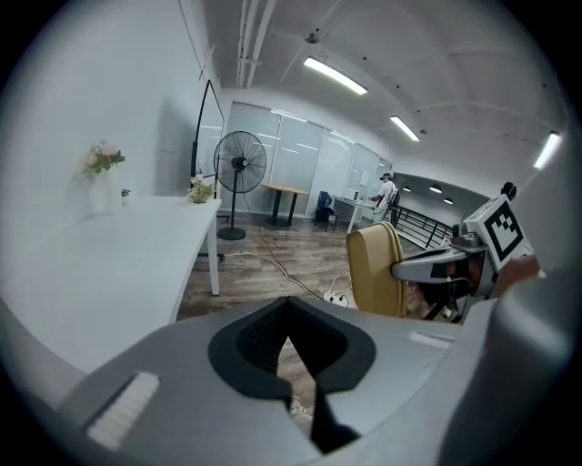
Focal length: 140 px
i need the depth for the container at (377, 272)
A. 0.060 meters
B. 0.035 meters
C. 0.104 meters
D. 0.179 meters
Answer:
D
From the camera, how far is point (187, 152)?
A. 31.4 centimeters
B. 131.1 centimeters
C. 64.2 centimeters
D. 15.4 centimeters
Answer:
B
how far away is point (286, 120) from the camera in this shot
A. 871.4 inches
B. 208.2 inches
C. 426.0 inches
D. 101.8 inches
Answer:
D
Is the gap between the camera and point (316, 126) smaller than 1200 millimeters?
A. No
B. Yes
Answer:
A
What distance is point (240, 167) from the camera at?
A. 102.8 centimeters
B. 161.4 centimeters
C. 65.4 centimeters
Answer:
B
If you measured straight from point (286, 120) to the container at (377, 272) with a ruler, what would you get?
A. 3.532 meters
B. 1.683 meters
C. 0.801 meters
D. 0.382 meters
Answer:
A
